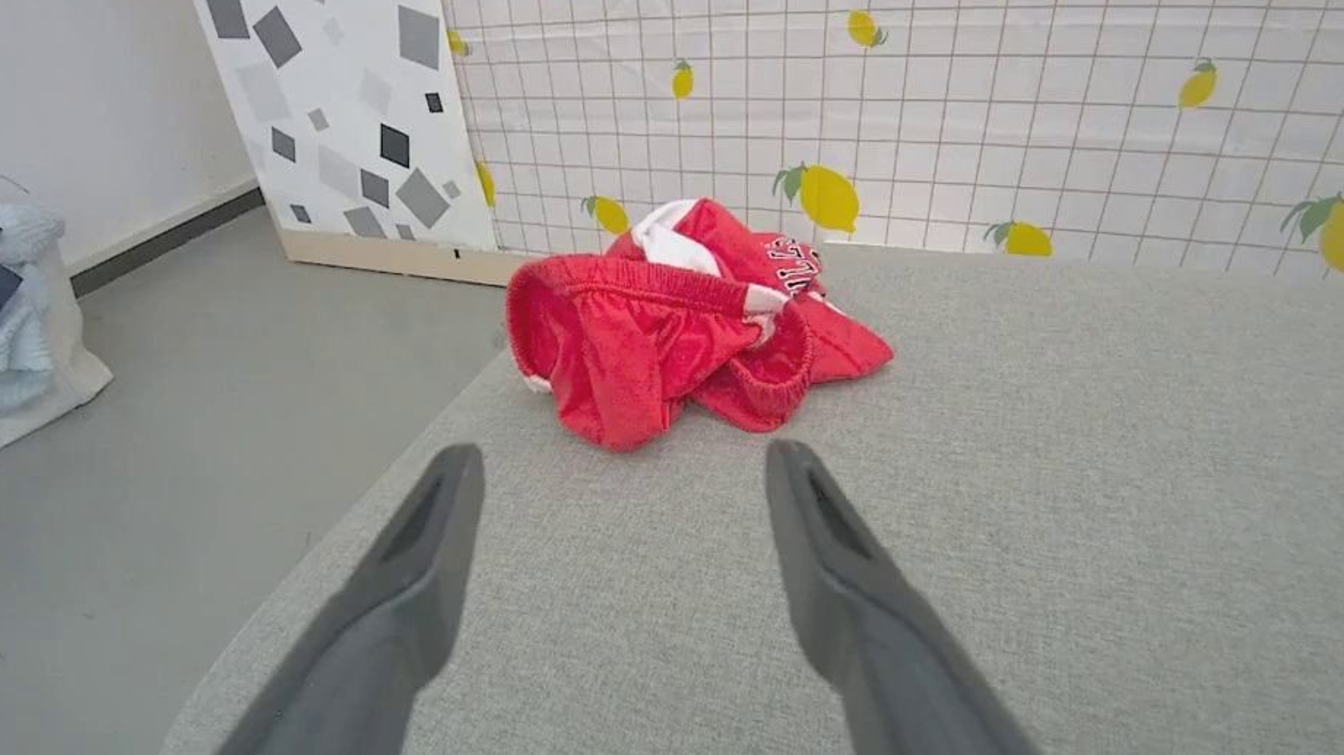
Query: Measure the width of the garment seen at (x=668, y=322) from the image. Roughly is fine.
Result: 16 centimetres.
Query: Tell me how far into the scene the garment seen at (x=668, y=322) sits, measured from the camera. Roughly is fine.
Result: 34 centimetres.
